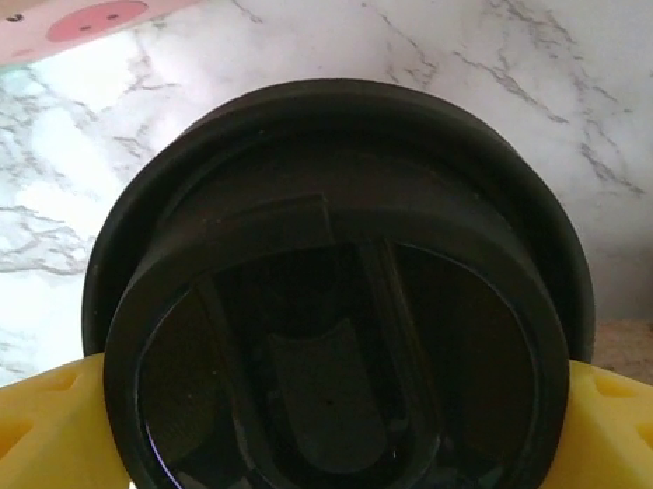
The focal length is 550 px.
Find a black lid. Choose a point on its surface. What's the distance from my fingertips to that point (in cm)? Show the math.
Where the fingertips would meet: pixel (333, 388), depth ~ 9.3 cm
Black lid: pixel (335, 328), depth ~ 8.1 cm
Forward = object depth - fingertip depth = 8.1 - 9.3 = -1.2 cm
Right of the fingertips ~ 0.0 cm
Down from the fingertips ~ -1.4 cm
Distance = sqrt(forward**2 + right**2 + down**2) = sqrt((-1.2)**2 + 0.0**2 + (-1.4)**2) = 1.8 cm
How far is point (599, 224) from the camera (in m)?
0.203
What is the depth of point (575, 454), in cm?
7.8
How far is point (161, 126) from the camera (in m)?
0.198
